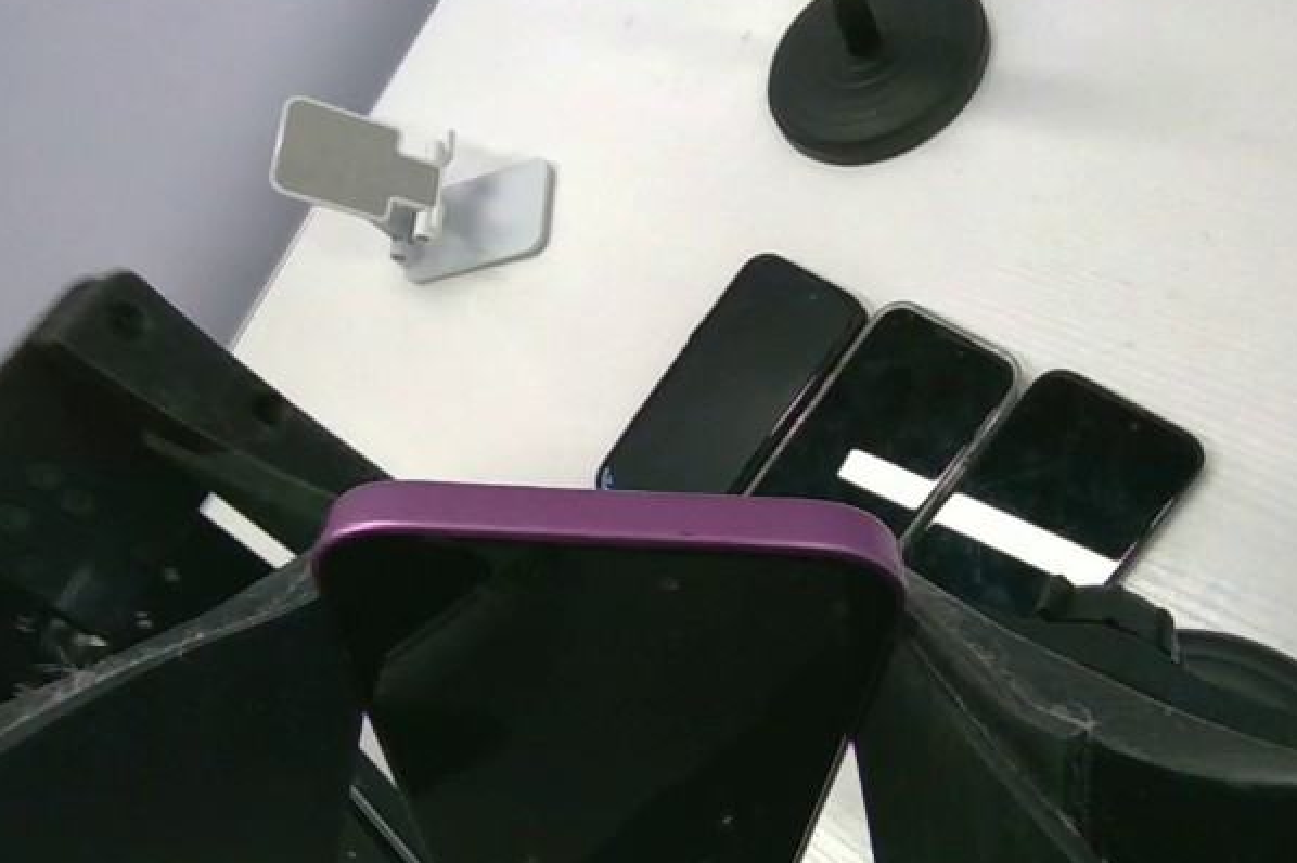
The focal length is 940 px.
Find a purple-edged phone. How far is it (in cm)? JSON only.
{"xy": [617, 645], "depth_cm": 11.6}
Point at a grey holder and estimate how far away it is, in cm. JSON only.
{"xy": [469, 226], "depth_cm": 59.9}
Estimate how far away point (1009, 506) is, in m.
0.378
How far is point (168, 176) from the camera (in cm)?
67.7
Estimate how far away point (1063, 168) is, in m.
0.415
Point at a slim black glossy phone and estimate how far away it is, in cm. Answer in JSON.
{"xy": [918, 395], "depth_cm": 41.0}
